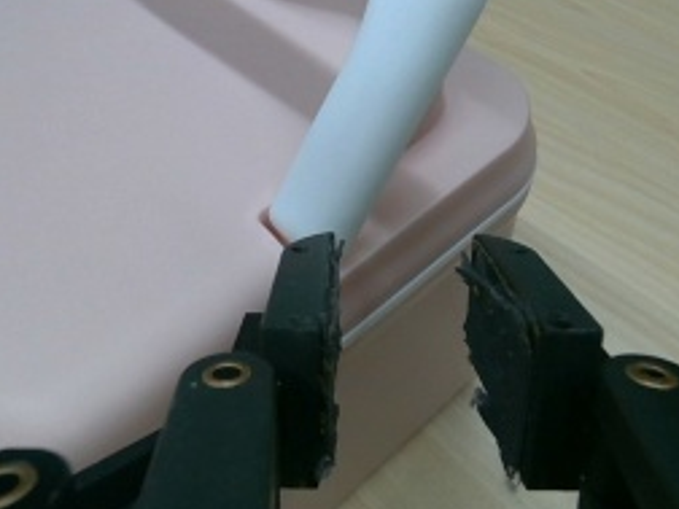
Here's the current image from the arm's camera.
Query: Is the surface at column 505, row 49 nearer the camera than the surface at column 537, row 375 is? Answer yes or no.
Result: no
Query: which one closer to camera, the surface at column 621, row 52 or the surface at column 348, row 284?
Result: surface at column 348, row 284
Query: For this image, determine the depth of the surface at column 208, row 41. Measure in cm.
Result: 18.1
Query: I'm trying to figure out if the surface at column 588, row 389 or the surface at column 400, row 319 is closer to the camera. Which?
Result: surface at column 588, row 389
